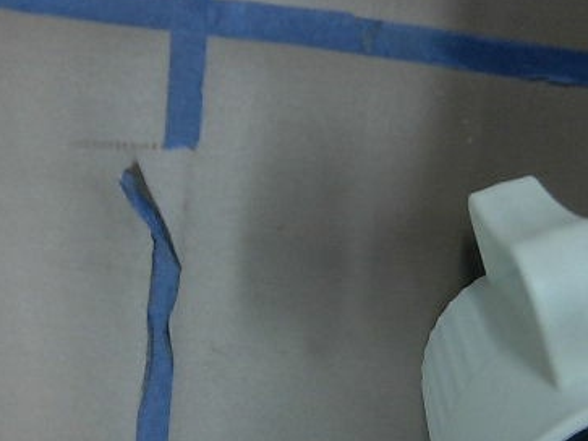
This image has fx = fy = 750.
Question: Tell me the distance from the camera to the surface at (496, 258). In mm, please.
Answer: The scene depth at the surface at (496, 258) is 150mm.

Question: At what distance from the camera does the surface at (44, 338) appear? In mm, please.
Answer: From the look of it, the surface at (44, 338) is 215mm from the camera.

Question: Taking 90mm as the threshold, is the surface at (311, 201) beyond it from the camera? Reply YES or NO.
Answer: YES

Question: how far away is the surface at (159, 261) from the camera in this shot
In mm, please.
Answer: From the lens, the surface at (159, 261) is about 208mm away.

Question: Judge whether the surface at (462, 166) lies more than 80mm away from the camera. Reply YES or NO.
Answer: YES

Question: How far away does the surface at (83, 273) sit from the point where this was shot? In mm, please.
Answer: Looking through the camera, the surface at (83, 273) is about 209mm away.

